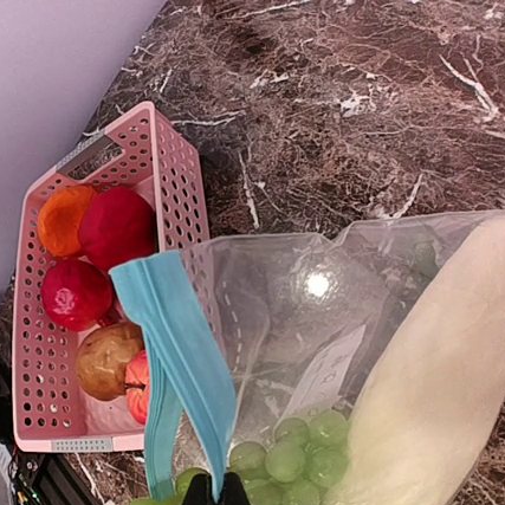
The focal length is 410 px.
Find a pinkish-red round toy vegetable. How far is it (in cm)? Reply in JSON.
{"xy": [77, 292], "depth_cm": 37.2}
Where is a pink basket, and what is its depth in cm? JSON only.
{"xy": [137, 153], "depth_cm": 39.8}
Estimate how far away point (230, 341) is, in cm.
31.7
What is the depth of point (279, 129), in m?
0.357
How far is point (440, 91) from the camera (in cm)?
27.3
